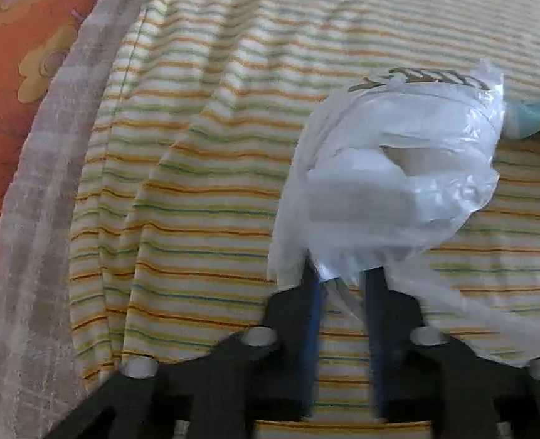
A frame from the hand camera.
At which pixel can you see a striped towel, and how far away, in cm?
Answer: (x=214, y=144), 17.1 cm
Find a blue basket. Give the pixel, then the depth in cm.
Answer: I'd need a view that shows the blue basket, and this one doesn't.
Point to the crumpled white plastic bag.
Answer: (x=390, y=169)
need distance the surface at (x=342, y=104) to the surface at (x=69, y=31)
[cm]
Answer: approx. 22.5 cm
